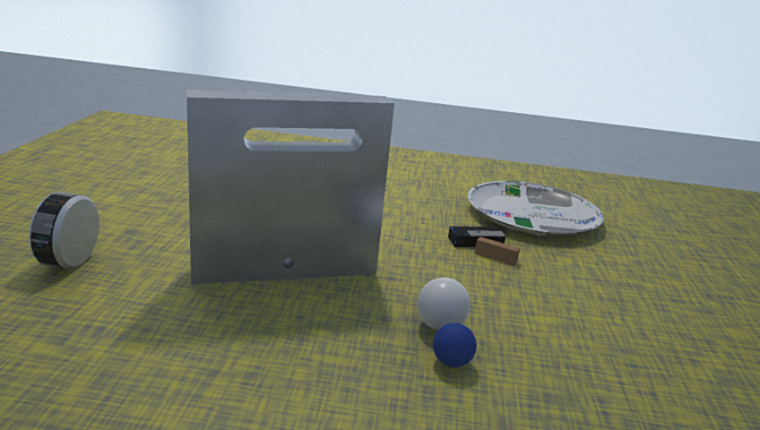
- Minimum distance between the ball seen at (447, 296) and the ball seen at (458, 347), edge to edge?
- 0.6 inches
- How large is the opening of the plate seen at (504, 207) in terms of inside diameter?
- 8.0 inches
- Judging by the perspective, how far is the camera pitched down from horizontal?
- 23°
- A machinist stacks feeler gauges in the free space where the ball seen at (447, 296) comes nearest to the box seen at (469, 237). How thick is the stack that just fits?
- 7.1 inches
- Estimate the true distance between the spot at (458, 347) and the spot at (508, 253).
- 10.7 inches
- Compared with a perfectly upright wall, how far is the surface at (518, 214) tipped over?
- 90°
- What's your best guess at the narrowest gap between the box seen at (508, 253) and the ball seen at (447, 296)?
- 6.7 inches
